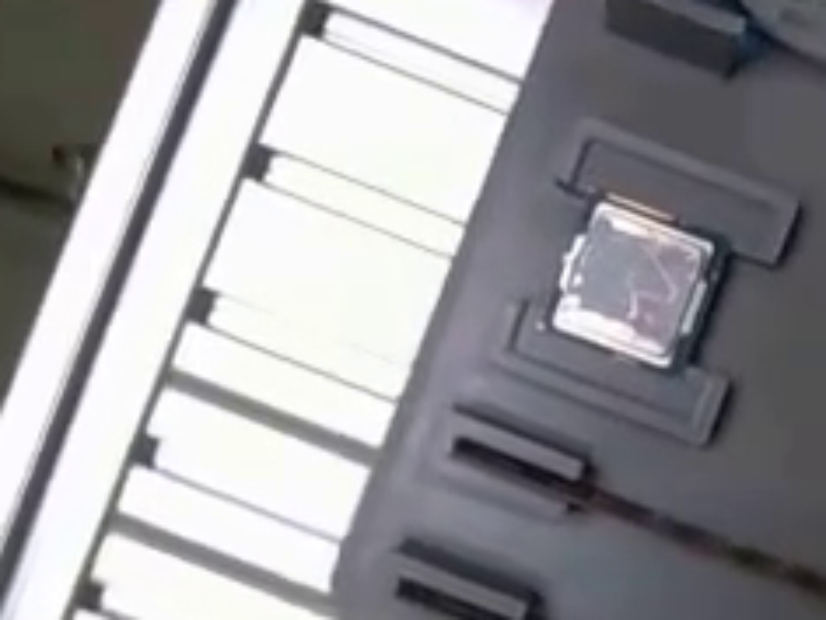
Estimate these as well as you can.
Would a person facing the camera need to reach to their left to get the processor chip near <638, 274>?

yes

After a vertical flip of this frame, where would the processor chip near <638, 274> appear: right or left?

right

